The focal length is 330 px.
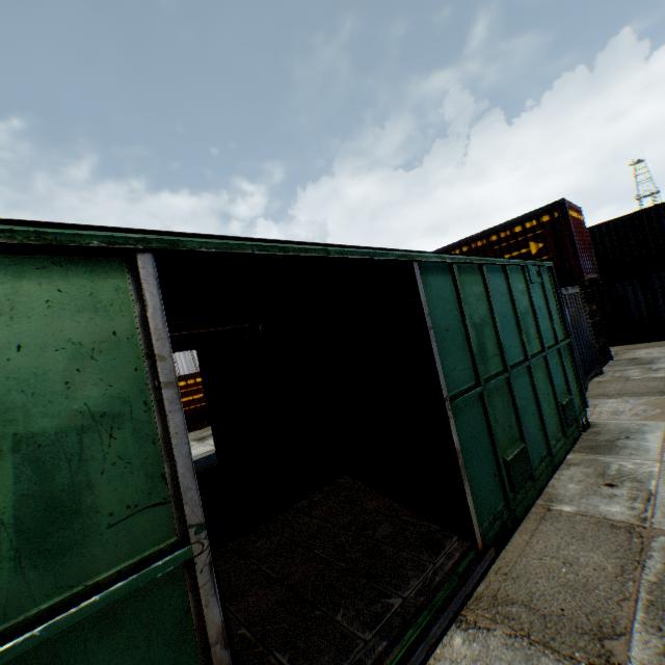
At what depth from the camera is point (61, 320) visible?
5.08 ft

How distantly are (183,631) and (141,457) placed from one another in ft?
2.88

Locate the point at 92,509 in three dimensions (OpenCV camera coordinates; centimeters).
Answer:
(-108, 80, 150)

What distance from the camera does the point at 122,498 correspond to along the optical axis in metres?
1.58

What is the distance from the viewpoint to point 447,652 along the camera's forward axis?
2.78m

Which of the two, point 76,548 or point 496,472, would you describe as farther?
point 496,472

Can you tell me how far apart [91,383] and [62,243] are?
0.66m

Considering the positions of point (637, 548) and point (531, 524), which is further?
point (531, 524)

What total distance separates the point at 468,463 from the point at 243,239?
322cm

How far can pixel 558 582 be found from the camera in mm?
3229

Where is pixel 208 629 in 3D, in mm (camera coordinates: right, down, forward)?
(-623, 1489, 1669)

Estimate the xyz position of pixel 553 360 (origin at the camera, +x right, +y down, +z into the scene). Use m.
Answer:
(4.06, 0.51, 6.12)

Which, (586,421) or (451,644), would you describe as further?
(586,421)

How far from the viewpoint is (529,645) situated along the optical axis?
2.68 meters

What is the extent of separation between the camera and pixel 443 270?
4.01 m

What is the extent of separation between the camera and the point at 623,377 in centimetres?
997

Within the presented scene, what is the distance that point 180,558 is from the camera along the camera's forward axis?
1.65m

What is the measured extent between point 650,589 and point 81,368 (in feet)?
15.5

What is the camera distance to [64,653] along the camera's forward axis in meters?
1.36

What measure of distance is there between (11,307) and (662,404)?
10413 millimetres

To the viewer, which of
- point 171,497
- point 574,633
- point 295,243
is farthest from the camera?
point 574,633

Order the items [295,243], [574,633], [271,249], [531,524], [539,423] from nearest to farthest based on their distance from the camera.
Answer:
[271,249] → [295,243] → [574,633] → [531,524] → [539,423]

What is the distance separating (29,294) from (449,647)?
12.8 ft
